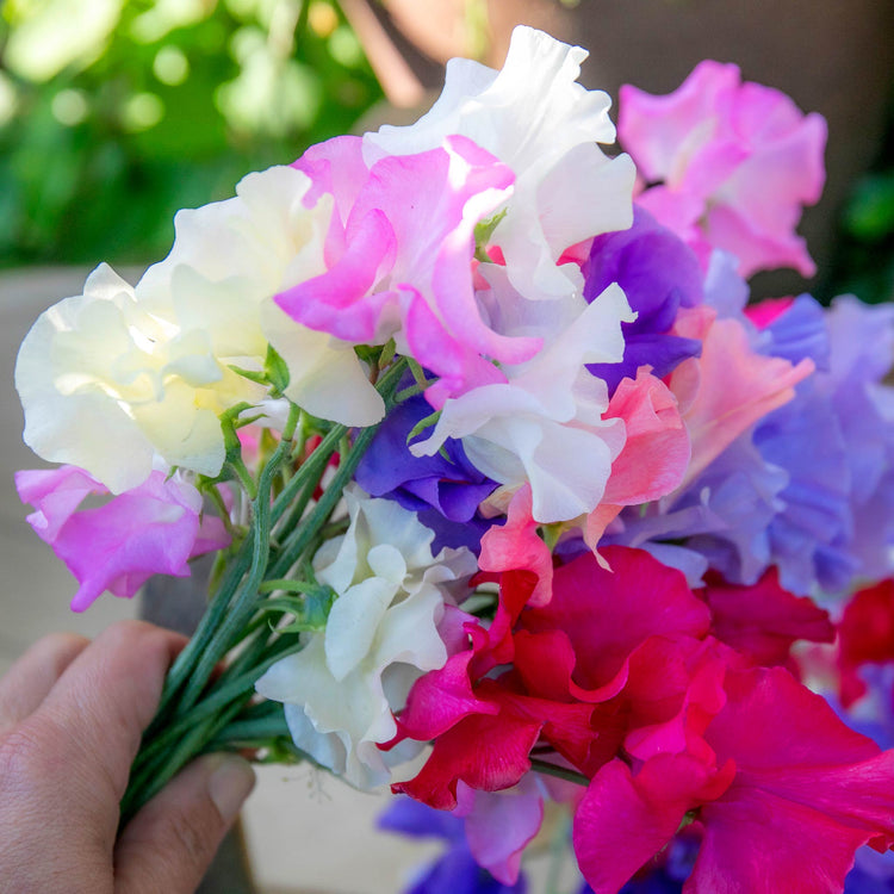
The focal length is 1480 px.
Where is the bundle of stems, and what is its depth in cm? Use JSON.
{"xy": [258, 597], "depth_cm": 33.0}
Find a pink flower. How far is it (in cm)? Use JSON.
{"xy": [408, 255], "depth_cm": 28.9}
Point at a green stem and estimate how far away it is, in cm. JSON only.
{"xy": [250, 578], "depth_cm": 31.9}
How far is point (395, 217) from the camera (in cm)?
28.9
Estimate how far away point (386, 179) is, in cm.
28.8
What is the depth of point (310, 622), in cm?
31.7
